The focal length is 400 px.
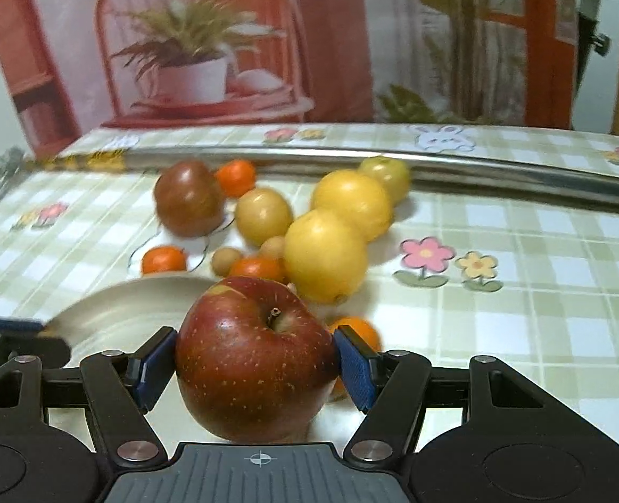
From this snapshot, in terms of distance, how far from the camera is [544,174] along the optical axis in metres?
0.31

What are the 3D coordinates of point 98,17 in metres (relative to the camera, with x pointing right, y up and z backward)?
(-0.401, 0.465, -0.605)

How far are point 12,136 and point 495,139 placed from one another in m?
1.46

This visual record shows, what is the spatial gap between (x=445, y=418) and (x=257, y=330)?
4.51 inches

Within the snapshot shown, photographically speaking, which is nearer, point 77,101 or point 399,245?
point 399,245

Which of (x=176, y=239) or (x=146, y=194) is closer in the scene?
(x=176, y=239)

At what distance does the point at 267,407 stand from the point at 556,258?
0.848 ft

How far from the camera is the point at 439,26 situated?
56.2 centimetres

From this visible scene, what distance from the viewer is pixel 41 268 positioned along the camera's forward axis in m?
0.32

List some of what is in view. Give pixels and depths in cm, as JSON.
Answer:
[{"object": "red apple", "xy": [256, 359], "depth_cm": 11.3}]

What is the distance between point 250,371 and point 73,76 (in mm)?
865

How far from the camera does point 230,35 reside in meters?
0.62

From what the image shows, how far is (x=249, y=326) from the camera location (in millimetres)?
119

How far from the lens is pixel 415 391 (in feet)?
0.26

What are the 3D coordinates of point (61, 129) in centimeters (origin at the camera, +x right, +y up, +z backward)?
(-58.1, 29.1, -78.0)

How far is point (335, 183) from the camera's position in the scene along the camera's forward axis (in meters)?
0.29

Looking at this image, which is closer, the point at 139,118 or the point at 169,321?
the point at 169,321

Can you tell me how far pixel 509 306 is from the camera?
0.24 meters
